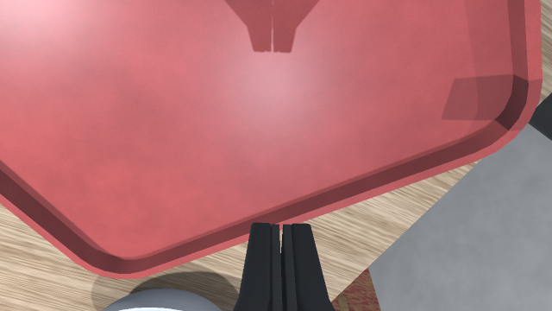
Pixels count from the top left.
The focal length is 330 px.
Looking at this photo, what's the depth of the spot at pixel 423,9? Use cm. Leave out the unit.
16.4

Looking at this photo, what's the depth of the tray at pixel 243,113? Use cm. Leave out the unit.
19.4

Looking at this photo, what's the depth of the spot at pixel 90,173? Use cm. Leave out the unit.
21.5

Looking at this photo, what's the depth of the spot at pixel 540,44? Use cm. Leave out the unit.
16.2

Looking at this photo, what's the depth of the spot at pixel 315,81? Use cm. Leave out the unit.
18.4

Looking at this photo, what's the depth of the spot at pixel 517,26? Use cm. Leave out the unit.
16.3

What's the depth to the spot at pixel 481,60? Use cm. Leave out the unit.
17.9

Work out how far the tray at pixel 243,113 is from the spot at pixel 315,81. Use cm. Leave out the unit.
4.5

